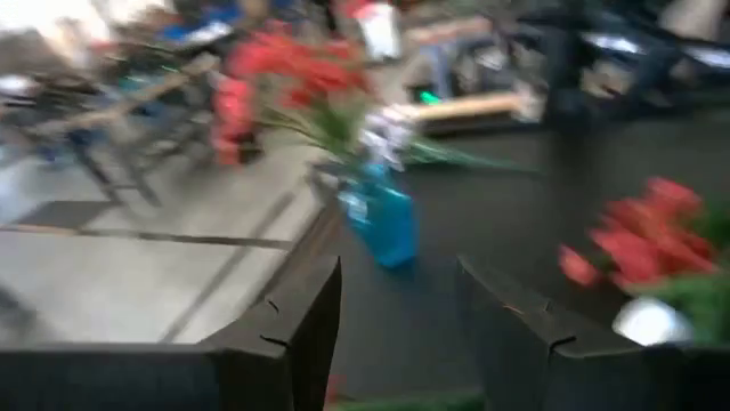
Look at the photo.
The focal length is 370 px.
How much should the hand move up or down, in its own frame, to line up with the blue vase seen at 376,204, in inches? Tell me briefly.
It's 3.6 in down.
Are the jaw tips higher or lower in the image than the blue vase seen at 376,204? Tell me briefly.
The jaw tips are lower in the image.
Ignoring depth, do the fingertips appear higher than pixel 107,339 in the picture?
Yes.
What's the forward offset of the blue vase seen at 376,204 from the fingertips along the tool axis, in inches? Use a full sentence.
Along the tool axis, the blue vase seen at 376,204 sits beyond the tool tip by 12.6 in.
